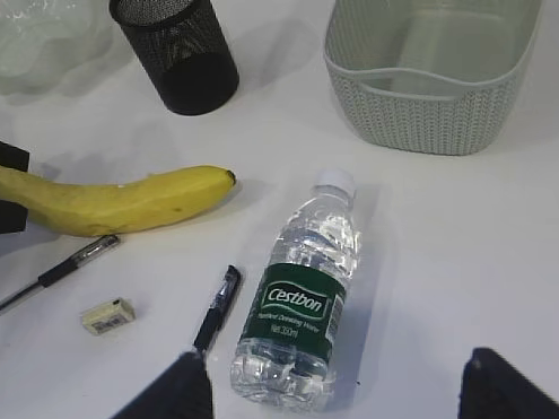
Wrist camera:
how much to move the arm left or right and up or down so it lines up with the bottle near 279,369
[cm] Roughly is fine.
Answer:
Left: 3cm; down: 13cm.
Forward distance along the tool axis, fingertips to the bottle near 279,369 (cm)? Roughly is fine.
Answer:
Approx. 17cm.
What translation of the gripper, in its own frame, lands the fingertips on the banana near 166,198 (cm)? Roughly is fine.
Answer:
Left: 12cm; down: 7cm; forward: 32cm.
